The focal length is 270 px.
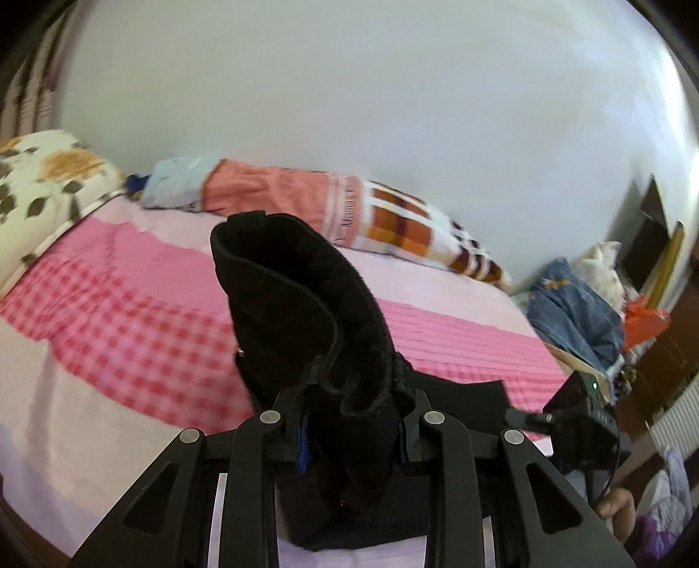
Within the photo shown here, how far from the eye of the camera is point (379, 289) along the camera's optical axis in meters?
0.51

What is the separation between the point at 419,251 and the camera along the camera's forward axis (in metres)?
0.63

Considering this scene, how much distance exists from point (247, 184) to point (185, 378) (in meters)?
0.41

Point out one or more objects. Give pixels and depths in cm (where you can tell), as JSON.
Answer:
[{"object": "pale wall", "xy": [371, 96], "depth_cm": 51.7}, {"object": "pink-and-white checked bedsheet", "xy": [131, 332], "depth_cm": 23.8}, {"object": "black fabric pants", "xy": [288, 306]}, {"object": "floral pillow", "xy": [47, 183]}]

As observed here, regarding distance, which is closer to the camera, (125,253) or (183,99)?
(125,253)

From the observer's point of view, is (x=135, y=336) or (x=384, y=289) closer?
(x=135, y=336)

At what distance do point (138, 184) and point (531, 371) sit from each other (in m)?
0.97

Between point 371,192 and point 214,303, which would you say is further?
point 371,192

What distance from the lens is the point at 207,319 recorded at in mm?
304

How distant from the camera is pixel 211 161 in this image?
522 millimetres

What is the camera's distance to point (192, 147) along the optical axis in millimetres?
525

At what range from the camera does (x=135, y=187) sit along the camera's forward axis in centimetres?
41.9

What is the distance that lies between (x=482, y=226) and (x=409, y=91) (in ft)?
1.58

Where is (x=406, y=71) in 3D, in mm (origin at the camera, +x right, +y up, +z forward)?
(135, 548, 476)

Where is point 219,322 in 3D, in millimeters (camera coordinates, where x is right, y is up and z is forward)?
(-165, -34, 309)

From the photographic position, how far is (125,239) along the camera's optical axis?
319 mm

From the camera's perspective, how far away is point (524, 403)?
15.22 inches

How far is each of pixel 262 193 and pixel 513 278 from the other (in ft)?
3.11
